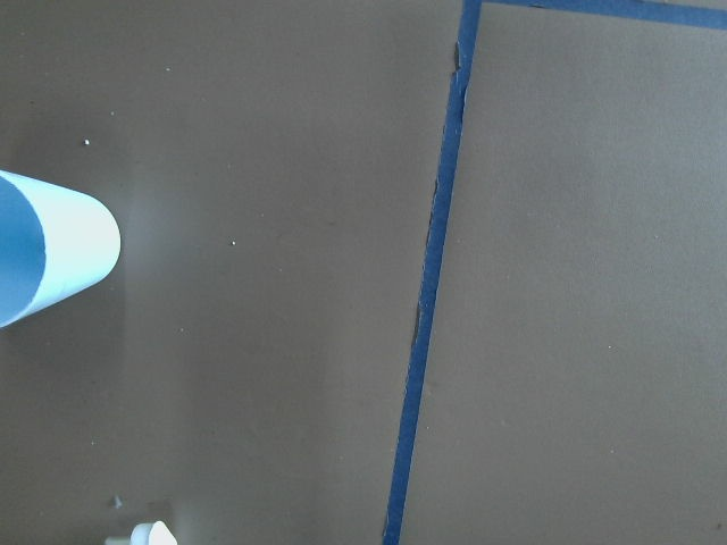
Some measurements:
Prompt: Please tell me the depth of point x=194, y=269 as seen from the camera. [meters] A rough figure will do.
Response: Around 0.32 m.

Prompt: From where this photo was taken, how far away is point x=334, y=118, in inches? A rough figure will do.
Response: Depth: 12 in.

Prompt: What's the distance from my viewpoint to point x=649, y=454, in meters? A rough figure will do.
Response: The depth is 0.31 m.

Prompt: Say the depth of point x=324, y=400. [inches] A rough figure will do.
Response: It's about 13 in away.

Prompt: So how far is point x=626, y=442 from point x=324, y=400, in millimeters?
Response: Estimated: 182 mm.

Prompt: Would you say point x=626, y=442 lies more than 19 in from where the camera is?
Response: no

